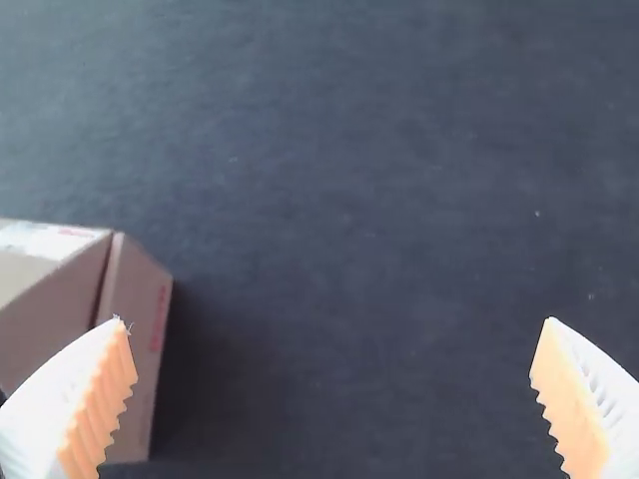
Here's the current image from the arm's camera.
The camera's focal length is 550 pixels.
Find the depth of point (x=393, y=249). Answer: Approximately 357 mm
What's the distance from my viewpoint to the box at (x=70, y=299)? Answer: Approximately 244 mm
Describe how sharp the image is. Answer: Soft and somewhat blurry
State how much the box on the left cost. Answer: I can't tell the box's price from this photo.
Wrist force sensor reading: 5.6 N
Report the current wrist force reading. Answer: 5.6 N
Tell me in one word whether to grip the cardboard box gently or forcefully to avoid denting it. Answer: Gently
